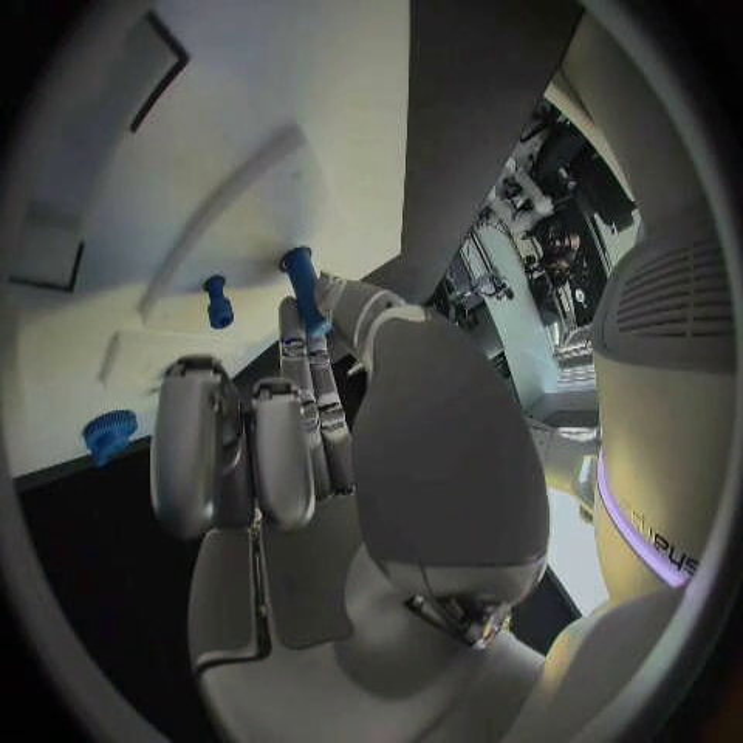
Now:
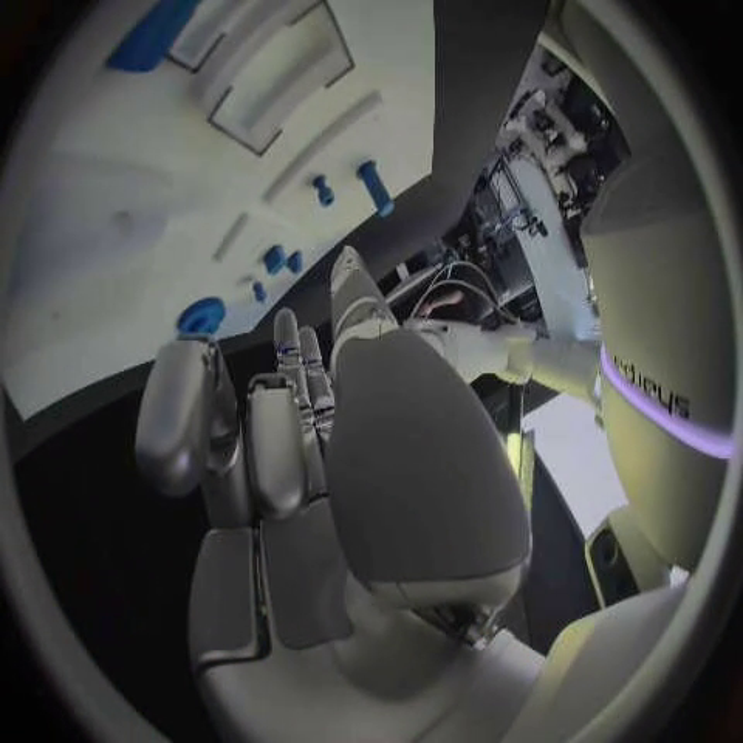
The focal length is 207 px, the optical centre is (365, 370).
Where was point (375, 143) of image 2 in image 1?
[302, 218]
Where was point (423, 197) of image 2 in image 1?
[389, 280]
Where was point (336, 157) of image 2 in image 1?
[237, 243]
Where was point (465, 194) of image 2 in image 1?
[440, 271]
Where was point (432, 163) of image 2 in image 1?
[402, 242]
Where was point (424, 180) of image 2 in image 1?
[393, 261]
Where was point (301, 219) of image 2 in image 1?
[207, 327]
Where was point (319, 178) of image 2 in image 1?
[212, 281]
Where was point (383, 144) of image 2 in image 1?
[322, 217]
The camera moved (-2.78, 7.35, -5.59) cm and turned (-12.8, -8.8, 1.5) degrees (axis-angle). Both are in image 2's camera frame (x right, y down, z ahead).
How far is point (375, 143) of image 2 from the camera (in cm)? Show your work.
Same point in image 1: (302, 218)
Lens distortion: too large to triangulate
Depth by eye ≈ 13.9 cm
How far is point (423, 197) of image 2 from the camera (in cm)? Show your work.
Same point in image 1: (389, 280)
Lens distortion: too large to triangulate
Depth by eye ≈ 29.5 cm
